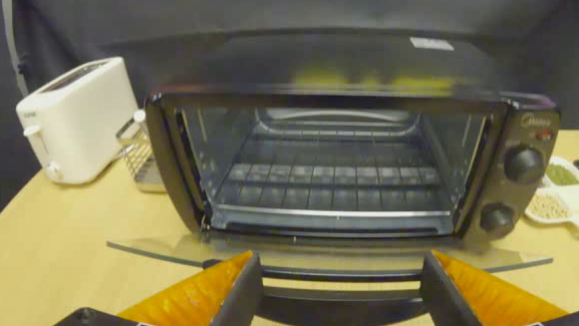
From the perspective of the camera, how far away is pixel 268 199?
13.34 inches

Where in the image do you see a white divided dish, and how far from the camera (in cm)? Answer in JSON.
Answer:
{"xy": [568, 195], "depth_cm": 32.2}

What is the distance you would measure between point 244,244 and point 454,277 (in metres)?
0.250

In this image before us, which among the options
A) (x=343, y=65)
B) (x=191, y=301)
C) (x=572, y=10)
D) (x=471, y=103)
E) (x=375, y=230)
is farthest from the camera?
(x=572, y=10)

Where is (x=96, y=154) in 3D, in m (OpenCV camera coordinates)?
(-0.325, -0.008, 0.462)

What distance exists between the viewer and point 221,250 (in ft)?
1.119

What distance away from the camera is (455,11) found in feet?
1.625

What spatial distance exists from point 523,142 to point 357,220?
18.1cm

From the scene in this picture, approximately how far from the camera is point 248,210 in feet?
1.075

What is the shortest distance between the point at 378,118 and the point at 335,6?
27.3 cm

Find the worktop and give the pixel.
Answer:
(37, 270)

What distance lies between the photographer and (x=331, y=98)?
8.60 inches

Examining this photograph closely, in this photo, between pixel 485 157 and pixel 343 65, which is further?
pixel 343 65

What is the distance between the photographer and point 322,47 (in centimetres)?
33.8

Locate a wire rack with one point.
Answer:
(336, 174)

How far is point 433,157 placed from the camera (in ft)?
1.251

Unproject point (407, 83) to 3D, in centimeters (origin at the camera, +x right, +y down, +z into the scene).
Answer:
(8.9, -7.0, 22.6)

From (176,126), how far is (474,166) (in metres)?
0.258

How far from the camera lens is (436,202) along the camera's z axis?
0.318 m
